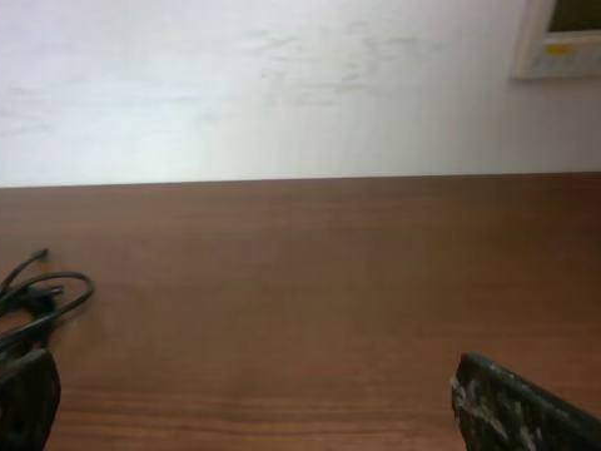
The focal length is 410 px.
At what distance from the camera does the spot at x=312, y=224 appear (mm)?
505 mm
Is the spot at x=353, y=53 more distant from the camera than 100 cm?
no
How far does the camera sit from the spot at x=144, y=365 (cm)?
30.8 cm
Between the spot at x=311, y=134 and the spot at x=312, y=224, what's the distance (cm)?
16.6 cm
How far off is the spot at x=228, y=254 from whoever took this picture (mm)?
445 mm
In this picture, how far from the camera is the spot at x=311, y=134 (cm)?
60.4 cm
